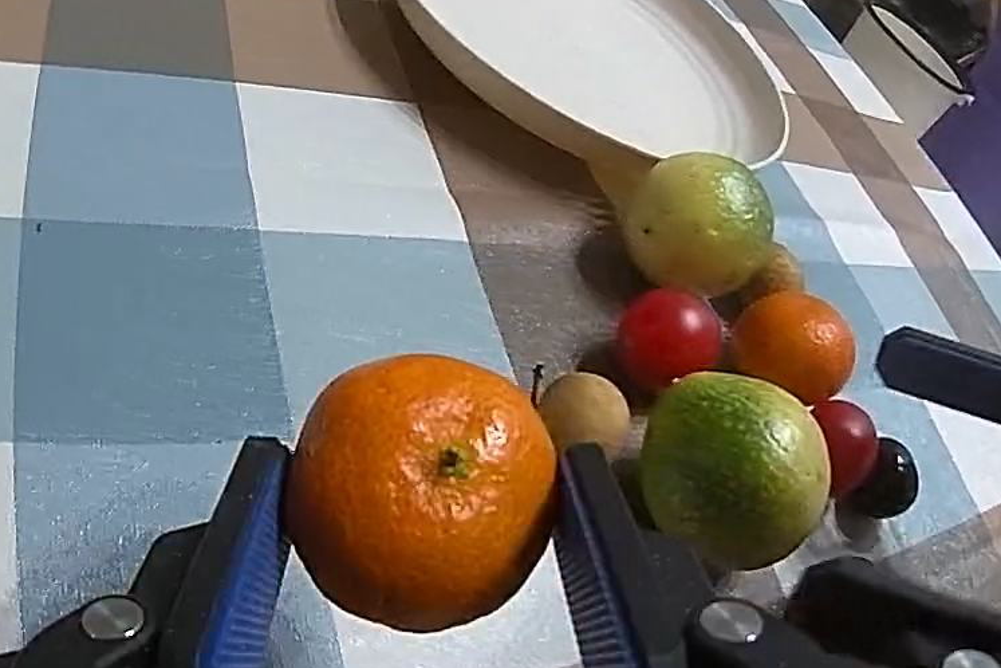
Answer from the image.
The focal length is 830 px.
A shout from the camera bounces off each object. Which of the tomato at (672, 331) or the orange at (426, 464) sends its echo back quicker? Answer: The orange
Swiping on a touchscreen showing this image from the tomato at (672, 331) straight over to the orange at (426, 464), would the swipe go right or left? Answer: Left
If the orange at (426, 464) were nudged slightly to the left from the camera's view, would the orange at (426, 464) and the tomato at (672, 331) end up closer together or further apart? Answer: Further apart
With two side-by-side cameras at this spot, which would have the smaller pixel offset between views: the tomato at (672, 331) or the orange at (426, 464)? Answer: The tomato
